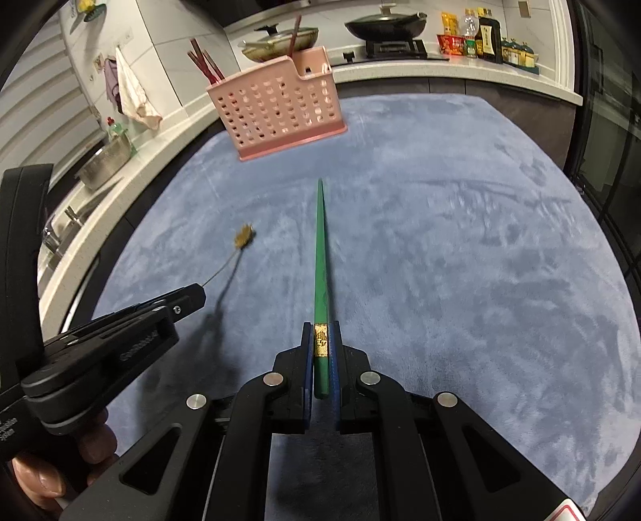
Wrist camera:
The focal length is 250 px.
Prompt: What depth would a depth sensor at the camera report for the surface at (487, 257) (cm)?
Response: The camera is separated from the surface at (487, 257) by 16.6 centimeters.

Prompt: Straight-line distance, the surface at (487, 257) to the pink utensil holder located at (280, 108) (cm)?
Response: The actual distance between the surface at (487, 257) and the pink utensil holder located at (280, 108) is close to 32.9 centimeters.

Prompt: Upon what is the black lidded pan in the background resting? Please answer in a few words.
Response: On the stove

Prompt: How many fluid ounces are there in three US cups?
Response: There are 24 US fluid ounces in three US cups.

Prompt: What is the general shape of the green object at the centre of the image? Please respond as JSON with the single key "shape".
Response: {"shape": "long, thin and tapered"}

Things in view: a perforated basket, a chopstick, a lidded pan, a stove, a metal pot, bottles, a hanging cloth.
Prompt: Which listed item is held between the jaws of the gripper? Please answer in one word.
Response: Chopstick

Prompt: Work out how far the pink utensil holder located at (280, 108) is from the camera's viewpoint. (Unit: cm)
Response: Along the camera's viewing axis, the pink utensil holder located at (280, 108) is 30.6 centimeters out.

